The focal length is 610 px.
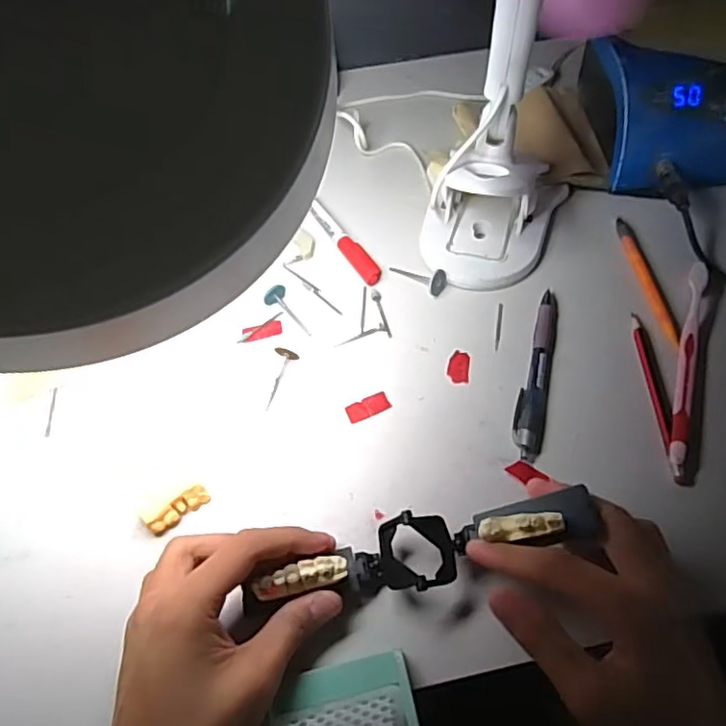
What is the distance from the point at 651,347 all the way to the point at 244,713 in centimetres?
34.0

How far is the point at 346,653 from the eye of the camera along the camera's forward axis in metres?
0.328

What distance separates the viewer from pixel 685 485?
0.364 metres

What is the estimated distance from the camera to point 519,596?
0.960ft

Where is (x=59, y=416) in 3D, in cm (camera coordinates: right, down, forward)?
(-20.7, 3.7, 42.9)

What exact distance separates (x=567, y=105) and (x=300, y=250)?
11.76 inches

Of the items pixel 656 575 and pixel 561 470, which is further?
pixel 561 470

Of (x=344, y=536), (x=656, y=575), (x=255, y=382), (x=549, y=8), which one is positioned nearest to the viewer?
(x=656, y=575)

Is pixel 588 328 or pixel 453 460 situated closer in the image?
pixel 453 460

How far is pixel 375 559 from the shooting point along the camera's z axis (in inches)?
13.58

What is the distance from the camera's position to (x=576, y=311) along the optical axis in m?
0.447

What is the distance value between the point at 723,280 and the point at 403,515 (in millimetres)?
317

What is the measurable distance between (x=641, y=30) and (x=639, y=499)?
1.216 feet

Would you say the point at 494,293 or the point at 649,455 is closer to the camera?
the point at 649,455

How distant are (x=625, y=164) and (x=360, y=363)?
0.276 metres

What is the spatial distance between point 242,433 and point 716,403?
31.7 cm

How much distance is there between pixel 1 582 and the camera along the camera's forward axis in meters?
0.372

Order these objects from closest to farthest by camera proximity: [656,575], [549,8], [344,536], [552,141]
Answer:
1. [656,575]
2. [344,536]
3. [549,8]
4. [552,141]

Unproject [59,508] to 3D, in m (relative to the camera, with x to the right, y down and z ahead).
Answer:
(-0.190, 0.092, 0.392)

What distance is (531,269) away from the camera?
468mm

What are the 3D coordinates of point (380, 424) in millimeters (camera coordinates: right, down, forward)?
(12, 41, 407)

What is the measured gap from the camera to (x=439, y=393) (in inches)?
16.42

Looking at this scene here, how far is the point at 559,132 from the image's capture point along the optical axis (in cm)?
54.1
